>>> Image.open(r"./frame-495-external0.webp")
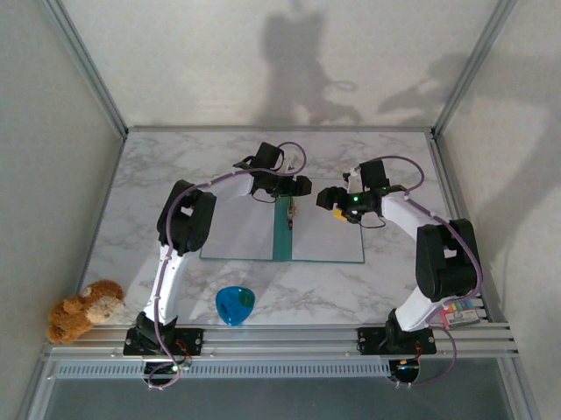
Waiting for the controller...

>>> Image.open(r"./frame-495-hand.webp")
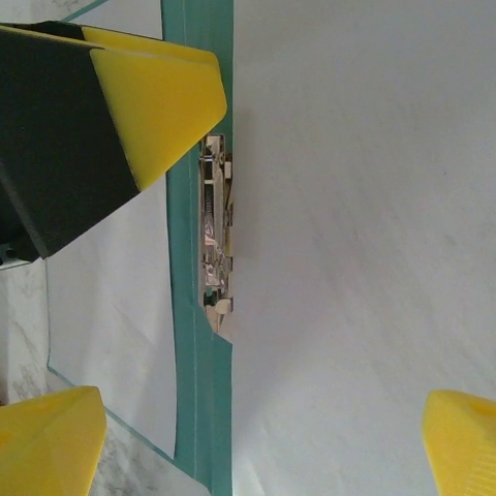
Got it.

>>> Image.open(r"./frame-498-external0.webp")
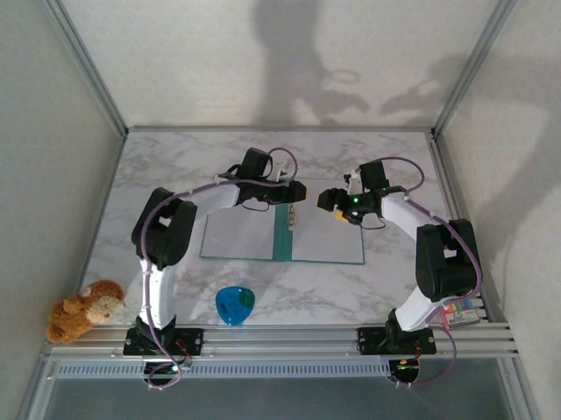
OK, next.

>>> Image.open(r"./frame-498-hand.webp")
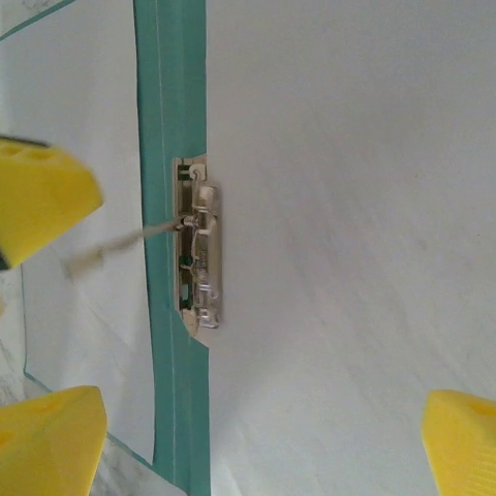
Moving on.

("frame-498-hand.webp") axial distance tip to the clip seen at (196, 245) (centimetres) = 11.9
